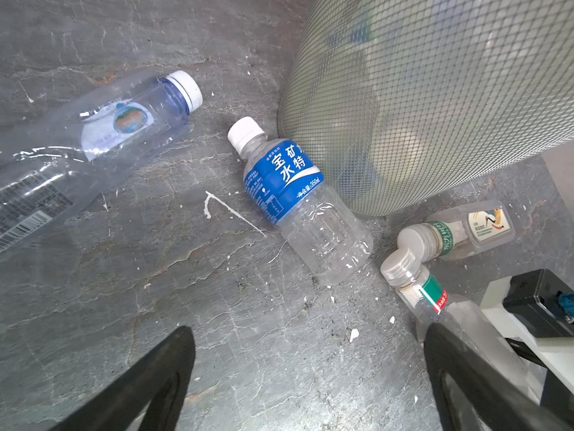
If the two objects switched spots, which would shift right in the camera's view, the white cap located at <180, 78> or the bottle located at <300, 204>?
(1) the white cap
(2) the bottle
1
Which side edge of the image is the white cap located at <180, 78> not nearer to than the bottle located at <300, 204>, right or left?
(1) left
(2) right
2
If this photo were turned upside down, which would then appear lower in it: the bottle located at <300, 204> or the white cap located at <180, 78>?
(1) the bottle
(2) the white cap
2
